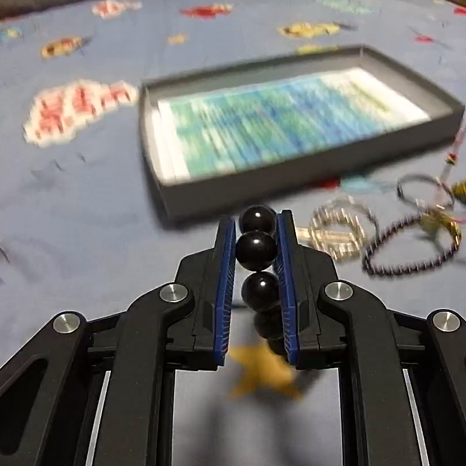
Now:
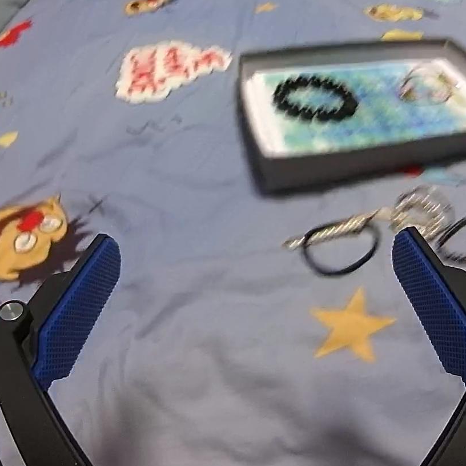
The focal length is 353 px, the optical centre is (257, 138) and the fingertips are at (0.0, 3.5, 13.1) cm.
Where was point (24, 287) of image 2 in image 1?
out of view
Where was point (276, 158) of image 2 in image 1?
[174, 185]
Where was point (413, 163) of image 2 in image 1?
[329, 174]
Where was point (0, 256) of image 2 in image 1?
out of view
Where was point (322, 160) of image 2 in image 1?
[227, 182]
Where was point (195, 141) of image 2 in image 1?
[98, 177]
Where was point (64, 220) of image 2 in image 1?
out of view
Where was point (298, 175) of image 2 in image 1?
[201, 200]
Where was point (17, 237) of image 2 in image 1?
out of view
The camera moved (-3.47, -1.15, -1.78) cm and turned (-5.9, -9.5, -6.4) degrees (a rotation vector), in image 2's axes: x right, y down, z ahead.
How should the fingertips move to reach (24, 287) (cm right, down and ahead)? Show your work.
In image 1: out of view, so can't triangulate
Depth: about 19.3 cm
Right of the camera: about -16.4 cm
Down from the camera: about 10.6 cm
Offset = (right, down, depth) - fingertips = (-16.4, 10.6, 19.3) - (0.0, 3.5, 13.1) = (-16.4, 7.1, 6.2) cm
Between the fingers? no
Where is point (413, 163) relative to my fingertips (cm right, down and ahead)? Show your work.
In image 1: (329, 174)
Lens distortion: too large to triangulate
Depth: about 28.0 cm
Right of the camera: about 13.3 cm
Down from the camera: about 2.1 cm
Offset = (right, down, depth) - fingertips = (13.3, 2.1, 28.0) - (0.0, 3.5, 13.1) = (13.3, -1.4, 14.9) cm
Between the fingers? no
